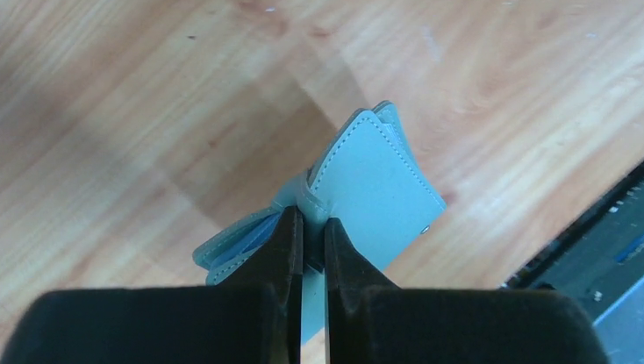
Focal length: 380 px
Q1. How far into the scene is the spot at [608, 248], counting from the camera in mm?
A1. 347 millimetres.

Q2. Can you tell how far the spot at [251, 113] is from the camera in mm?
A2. 190 millimetres.

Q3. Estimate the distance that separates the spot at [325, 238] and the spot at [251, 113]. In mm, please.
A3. 95 millimetres.

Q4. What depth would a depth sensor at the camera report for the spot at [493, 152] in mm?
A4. 256 millimetres.

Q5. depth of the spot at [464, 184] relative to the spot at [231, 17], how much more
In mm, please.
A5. 89 millimetres.

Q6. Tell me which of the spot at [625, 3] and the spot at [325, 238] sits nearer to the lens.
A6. The spot at [325, 238].

